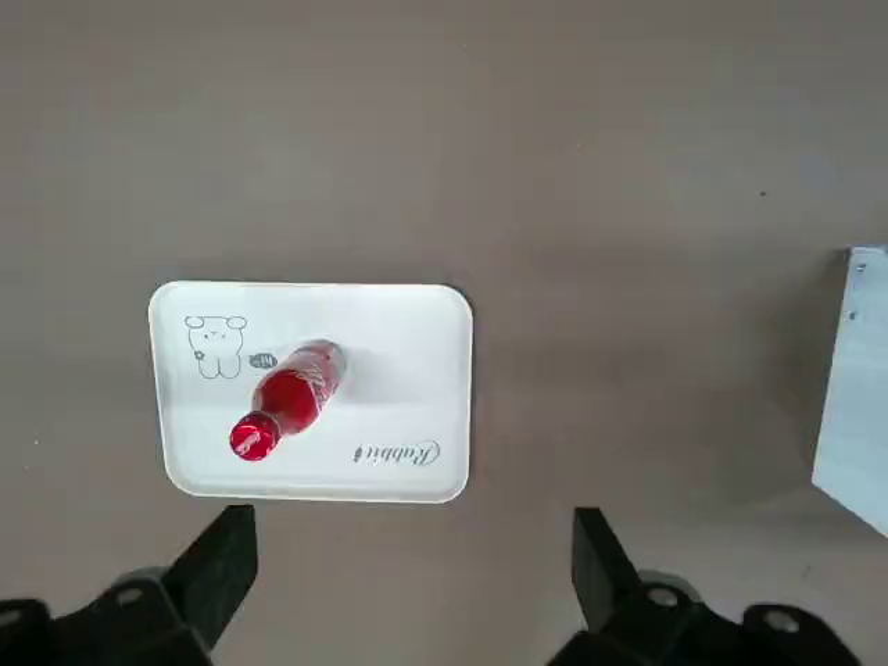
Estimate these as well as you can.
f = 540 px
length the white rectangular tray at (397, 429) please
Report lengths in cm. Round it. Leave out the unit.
31
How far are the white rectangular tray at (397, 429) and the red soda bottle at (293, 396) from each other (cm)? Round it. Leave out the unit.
16
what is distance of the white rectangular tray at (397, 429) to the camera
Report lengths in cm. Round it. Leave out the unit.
54
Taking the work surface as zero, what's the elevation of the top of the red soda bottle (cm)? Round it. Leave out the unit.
19
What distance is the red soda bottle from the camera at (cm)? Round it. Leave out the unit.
40
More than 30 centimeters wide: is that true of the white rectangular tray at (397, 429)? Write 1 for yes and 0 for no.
0
